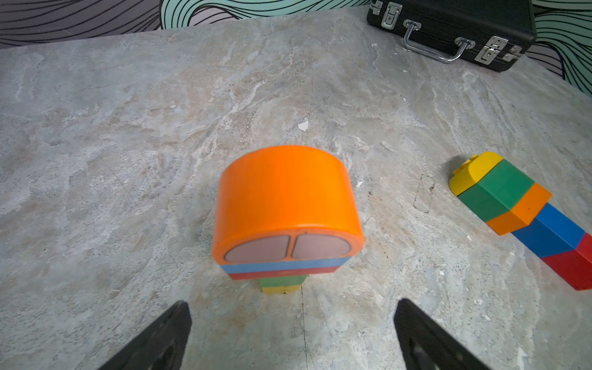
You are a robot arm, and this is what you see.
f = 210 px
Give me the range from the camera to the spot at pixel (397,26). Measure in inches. 17.3 inches
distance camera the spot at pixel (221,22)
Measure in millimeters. 425 millimeters
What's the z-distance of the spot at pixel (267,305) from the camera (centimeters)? 18.9 centimeters
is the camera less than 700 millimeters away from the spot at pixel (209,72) Yes
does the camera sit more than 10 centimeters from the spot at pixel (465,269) Yes
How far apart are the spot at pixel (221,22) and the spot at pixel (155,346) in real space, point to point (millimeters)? 522 millimeters
